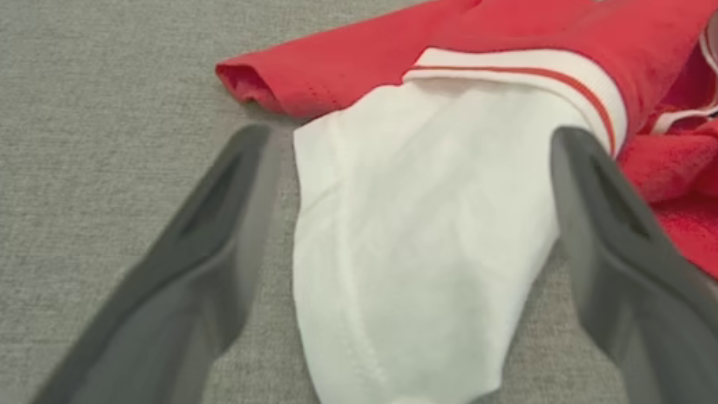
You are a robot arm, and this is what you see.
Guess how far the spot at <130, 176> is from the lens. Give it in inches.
Depth: 9.1 in.
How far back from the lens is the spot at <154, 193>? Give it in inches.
It's roughly 8.9 in from the lens.
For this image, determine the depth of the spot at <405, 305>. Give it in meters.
Estimated at 0.175 m.
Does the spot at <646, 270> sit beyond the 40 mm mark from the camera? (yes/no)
yes
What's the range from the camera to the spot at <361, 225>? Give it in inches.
7.8 in from the camera.
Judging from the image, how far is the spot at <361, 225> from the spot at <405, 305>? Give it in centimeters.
Around 3.2 cm.
